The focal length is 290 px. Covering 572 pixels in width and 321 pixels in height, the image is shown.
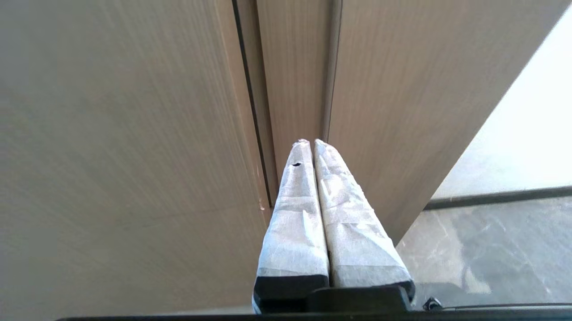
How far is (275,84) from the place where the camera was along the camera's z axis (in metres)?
0.261

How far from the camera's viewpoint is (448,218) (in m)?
0.812

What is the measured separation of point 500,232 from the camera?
77.8 centimetres

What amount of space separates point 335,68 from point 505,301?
768 millimetres

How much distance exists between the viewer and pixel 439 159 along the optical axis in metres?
0.371

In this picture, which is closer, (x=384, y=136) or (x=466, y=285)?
(x=384, y=136)

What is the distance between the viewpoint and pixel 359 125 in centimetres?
30.6

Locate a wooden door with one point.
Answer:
(134, 134)

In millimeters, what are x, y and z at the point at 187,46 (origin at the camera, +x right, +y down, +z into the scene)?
(-62, -74, 181)

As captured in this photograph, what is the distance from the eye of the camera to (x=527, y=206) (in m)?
0.819

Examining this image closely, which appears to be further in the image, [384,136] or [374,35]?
[384,136]

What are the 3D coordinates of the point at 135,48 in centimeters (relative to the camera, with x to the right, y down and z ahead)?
(-9.4, -7.3, 18.0)

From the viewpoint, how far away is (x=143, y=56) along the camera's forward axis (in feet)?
0.606

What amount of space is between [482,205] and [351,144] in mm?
713

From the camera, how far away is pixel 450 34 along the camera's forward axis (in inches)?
9.09

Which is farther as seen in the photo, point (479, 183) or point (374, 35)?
point (479, 183)

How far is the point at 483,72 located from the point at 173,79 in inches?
10.47

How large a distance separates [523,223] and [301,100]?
2.761 feet
